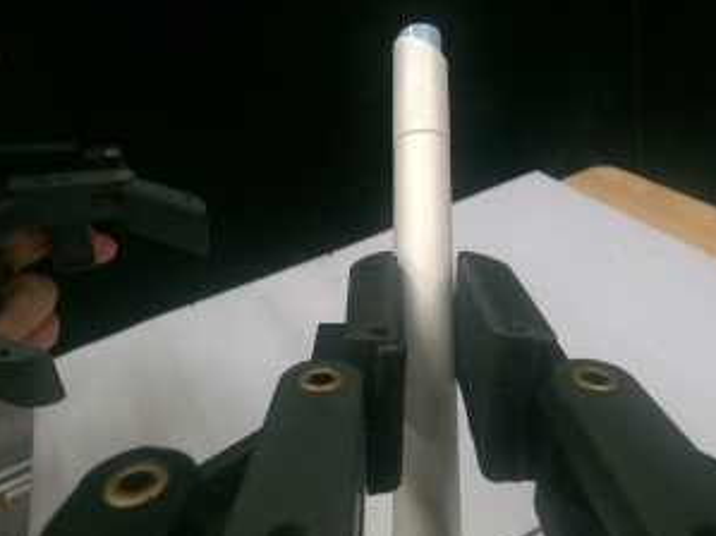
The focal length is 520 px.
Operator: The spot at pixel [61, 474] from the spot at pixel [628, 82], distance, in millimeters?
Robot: 1434 millimeters
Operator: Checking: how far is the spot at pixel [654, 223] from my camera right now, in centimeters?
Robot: 48.4 centimeters
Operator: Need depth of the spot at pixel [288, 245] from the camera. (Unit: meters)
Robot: 0.914 meters
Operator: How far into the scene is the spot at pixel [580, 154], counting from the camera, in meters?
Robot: 1.331 meters
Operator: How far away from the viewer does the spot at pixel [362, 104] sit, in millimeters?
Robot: 892 millimeters
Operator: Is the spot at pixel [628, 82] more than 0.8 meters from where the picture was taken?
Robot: Yes
